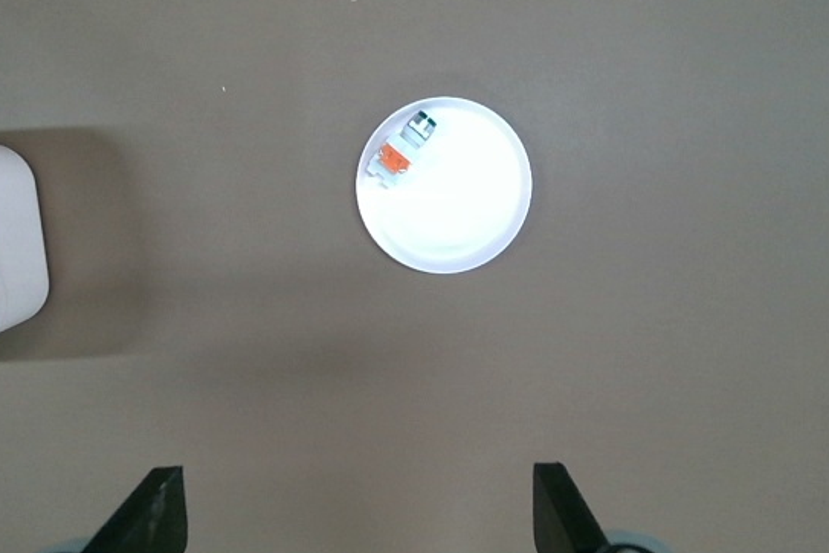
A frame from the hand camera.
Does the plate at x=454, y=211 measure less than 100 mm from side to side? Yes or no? No
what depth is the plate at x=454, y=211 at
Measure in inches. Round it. 25 in
